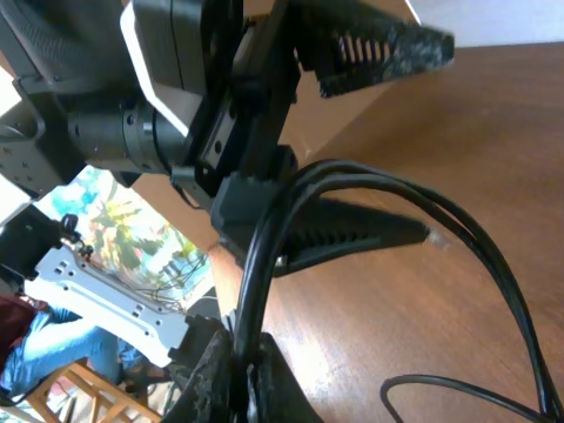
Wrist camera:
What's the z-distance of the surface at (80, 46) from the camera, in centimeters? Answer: 17.8 cm
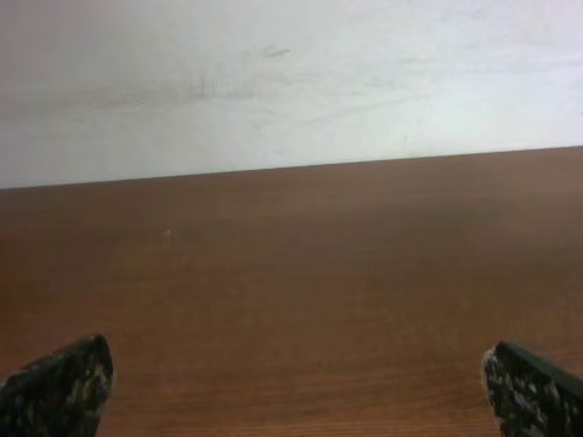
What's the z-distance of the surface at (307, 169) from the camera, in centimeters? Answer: 61.3 cm
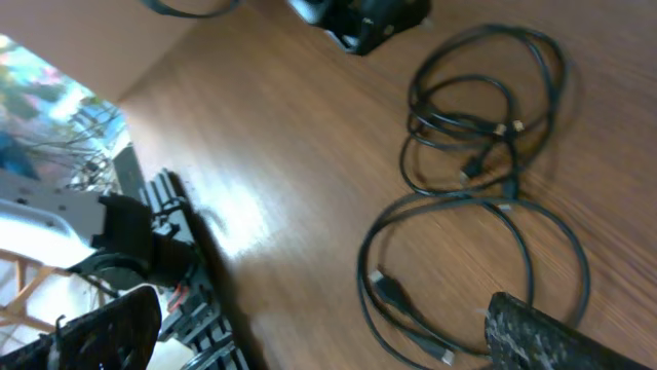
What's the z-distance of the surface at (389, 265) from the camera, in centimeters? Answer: 36.0 cm
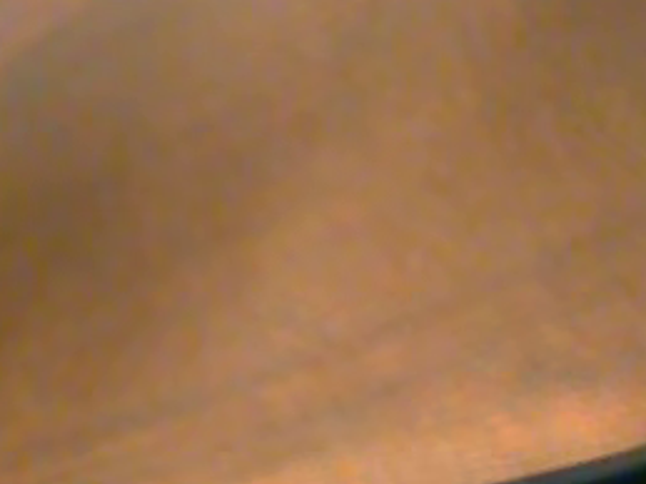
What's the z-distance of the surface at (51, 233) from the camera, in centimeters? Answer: 43.6 cm
